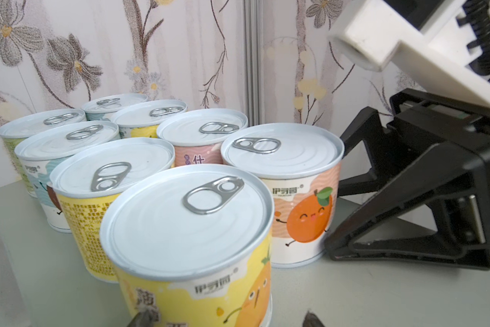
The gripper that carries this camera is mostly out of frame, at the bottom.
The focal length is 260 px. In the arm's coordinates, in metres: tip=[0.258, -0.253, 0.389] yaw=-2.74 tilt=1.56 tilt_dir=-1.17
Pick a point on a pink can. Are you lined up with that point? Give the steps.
Pink can: at (198, 129)
Spot straight below the gripper: (223, 323)
Error right in the picture ~ -0.017 m
Error up in the picture ~ 0.137 m
Picture right, in the arm's axes = (cos(yaw), sin(yaw)) = (cos(-2.74), sin(-2.74)) = (-0.920, -0.391)
Picture up, in the arm's axes = (-sin(yaw), cos(yaw)) = (0.391, -0.920)
Move = error right * picture right + error up * picture up = -0.017 * (-0.920, -0.391) + 0.137 * (0.391, -0.920) = (0.069, -0.119) m
Target = tip + move = (0.258, -0.253) + (0.069, -0.119) = (0.327, -0.372) m
Length of the move = sqrt(0.069**2 + (-0.119)**2) = 0.138 m
Lined up (within 0.02 m)? 0.138 >= 0.02, so no
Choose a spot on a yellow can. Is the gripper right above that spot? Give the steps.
Yellow can: at (185, 230)
Spot straight below the gripper: (223, 323)
Error right in the picture ~ -0.013 m
Error up in the picture ~ 0.022 m
Picture right, in the arm's axes = (cos(yaw), sin(yaw)) = (cos(-2.74), sin(-2.74)) = (-0.920, -0.391)
Picture up, in the arm's axes = (-sin(yaw), cos(yaw)) = (0.391, -0.920)
Move = error right * picture right + error up * picture up = -0.013 * (-0.920, -0.391) + 0.022 * (0.391, -0.920) = (0.021, -0.015) m
Target = tip + move = (0.258, -0.253) + (0.021, -0.015) = (0.279, -0.268) m
Length of the move = sqrt(0.021**2 + (-0.015)**2) = 0.026 m
Lined up (within 0.02 m)? 0.026 >= 0.02, so no
